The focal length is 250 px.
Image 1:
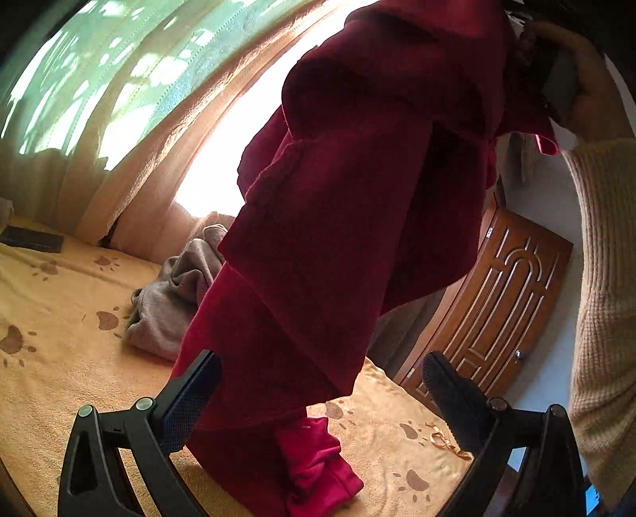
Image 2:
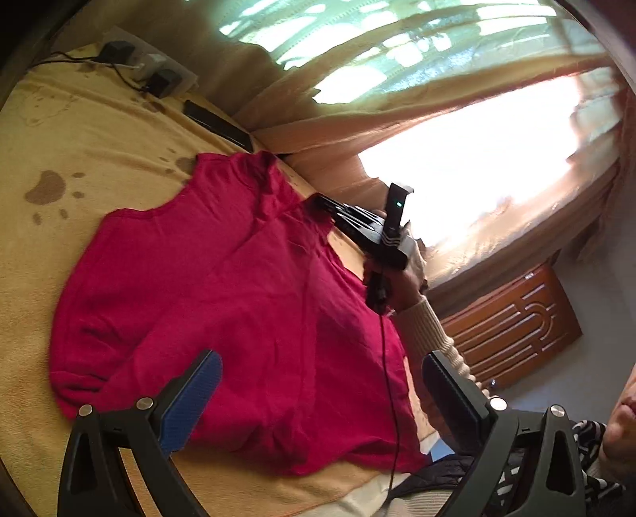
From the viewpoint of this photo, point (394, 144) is 52.8 centimetres away.
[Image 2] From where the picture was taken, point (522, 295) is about 175.4 centimetres away.
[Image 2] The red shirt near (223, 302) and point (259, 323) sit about 3.5 centimetres from each other.
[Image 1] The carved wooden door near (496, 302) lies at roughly 150.9 centimetres from the camera.
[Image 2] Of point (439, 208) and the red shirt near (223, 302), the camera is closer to the red shirt near (223, 302).
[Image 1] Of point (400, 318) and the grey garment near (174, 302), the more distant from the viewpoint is point (400, 318).
